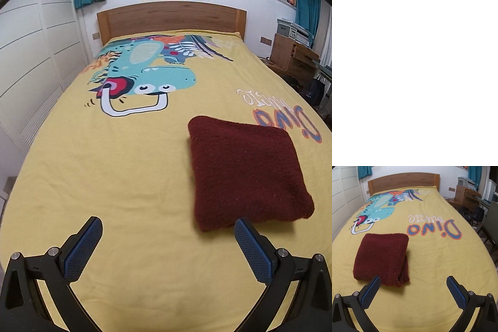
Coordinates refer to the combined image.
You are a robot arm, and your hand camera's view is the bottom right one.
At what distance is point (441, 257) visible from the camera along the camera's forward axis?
0.34 meters

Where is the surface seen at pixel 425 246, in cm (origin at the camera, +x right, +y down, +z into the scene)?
(5.0, -1.2, 38.4)

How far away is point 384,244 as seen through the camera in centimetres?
31.9

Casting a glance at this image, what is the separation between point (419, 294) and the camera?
0.25 meters

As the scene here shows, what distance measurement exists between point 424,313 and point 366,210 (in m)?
1.17

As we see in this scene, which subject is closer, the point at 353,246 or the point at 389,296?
the point at 389,296

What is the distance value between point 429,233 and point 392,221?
0.965ft

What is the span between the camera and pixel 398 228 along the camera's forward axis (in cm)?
48.1

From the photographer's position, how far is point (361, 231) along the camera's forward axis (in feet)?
1.63

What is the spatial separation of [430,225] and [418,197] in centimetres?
80.1

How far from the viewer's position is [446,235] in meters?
0.43

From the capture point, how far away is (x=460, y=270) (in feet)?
0.98

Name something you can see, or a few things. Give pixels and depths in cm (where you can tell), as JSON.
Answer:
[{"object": "grey chair", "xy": [494, 223]}, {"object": "cluttered wooden desk", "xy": [465, 196], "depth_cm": 109.2}]

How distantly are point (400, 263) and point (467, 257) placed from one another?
32.4 centimetres

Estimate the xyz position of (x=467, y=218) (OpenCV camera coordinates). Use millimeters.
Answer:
(1080, -643, 1274)

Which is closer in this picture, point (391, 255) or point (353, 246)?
point (391, 255)

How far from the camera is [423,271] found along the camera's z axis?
30.5 cm

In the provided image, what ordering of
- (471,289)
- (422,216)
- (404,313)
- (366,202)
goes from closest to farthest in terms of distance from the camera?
(404,313), (471,289), (422,216), (366,202)
